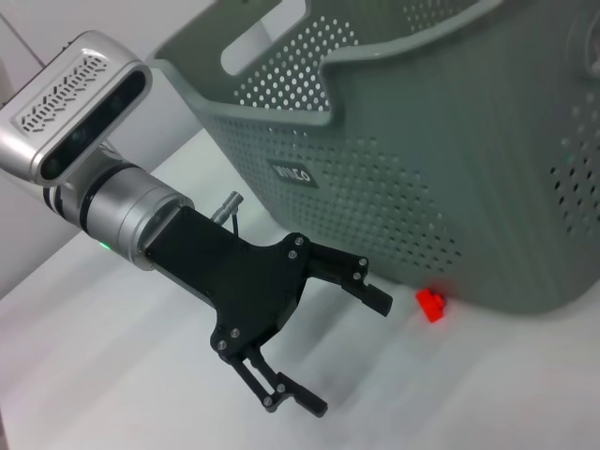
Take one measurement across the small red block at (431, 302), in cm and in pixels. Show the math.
Actual span ≈ 2.0 cm
Edges: (424, 290), (440, 317)
Span in the image = √((440 - 424)² + (317 - 290)²) = 31 px
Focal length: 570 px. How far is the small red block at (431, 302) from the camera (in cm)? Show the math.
Depth = focal length · actual span / span in the image = 570 · 2.0 / 31 = 36.8 cm
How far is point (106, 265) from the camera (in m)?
0.70
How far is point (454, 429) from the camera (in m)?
0.32
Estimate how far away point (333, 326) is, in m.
0.42
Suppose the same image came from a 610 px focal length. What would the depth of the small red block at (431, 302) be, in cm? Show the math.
Depth = focal length · actual span / span in the image = 610 · 2.0 / 31 = 39.4 cm
